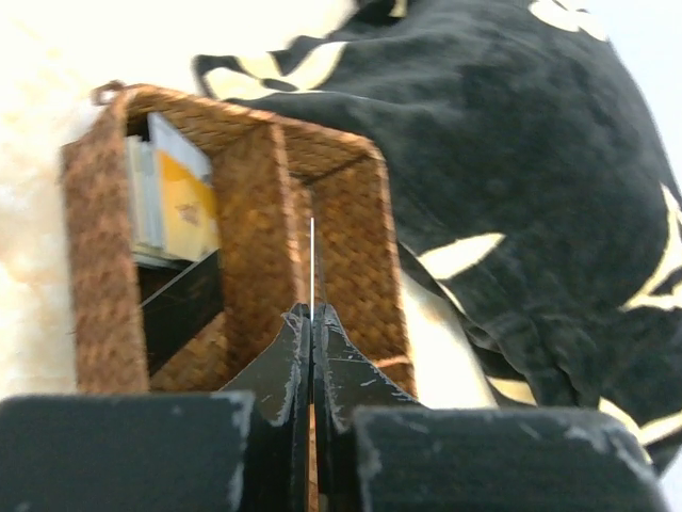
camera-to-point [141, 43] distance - 0.298 m
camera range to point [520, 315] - 0.431 m
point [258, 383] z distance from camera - 0.084 m
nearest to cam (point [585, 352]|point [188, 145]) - point [188, 145]
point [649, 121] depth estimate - 0.421 m
